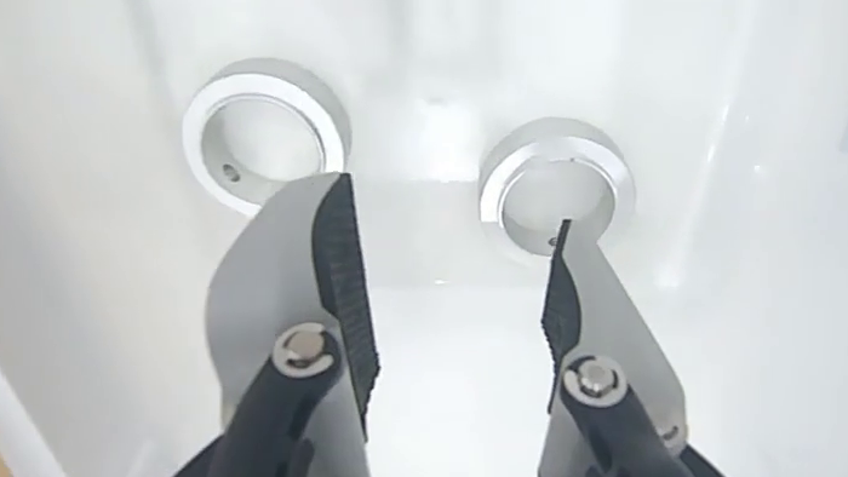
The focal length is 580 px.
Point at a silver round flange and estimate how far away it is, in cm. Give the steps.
Location: (293, 103)
Endpoints: (189, 165), (333, 94)
Size in pixels = √((333 - 189)² + (165 - 94)²) = 161 px
Real size ≈ 5.0 cm
Distance = focal length × real size / size in pixels = 580 × 5.0 / 161 = 18.0 cm
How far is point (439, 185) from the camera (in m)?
0.195
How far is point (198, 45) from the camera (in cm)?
17.0
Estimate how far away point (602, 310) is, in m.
0.105
